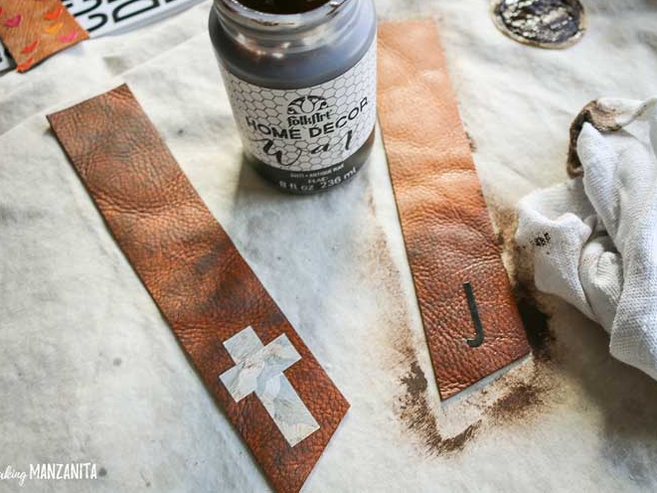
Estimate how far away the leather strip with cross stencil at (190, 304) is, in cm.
37.3
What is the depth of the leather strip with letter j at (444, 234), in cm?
38.9
